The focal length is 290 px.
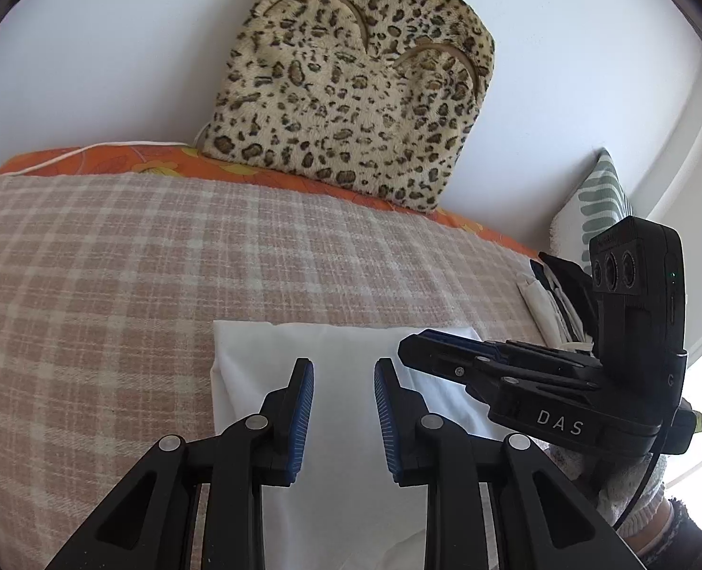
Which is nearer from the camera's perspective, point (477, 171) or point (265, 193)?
point (265, 193)

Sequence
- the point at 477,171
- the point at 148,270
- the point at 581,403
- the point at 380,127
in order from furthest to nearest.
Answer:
the point at 477,171, the point at 380,127, the point at 148,270, the point at 581,403

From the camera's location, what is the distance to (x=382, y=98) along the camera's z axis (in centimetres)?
32.9

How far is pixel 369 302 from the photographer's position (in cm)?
24.6

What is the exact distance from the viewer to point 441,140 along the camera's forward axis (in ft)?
1.24

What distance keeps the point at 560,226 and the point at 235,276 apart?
2.861 ft

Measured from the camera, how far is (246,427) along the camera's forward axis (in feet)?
0.23

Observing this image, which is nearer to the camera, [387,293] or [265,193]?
[387,293]

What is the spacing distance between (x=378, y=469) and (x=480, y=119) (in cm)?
57.7

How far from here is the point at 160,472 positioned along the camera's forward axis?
5.0cm

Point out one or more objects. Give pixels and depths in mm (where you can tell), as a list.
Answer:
- leopard-print cushion (350, 86): 308 mm
- checked blanket (113, 271): 158 mm
- white folded garment (345, 351): 180 mm
- orange sheet (113, 160): 233 mm
- green-patterned pillow (591, 205)

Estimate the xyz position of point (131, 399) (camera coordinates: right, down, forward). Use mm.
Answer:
(-120, 62, 116)

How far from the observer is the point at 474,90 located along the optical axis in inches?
13.48

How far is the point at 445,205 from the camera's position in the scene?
596 mm

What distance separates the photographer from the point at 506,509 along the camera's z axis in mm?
48

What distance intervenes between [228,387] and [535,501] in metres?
0.15

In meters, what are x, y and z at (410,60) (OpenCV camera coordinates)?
(0.083, -0.306, 0.304)

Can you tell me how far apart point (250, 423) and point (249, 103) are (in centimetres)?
34.1
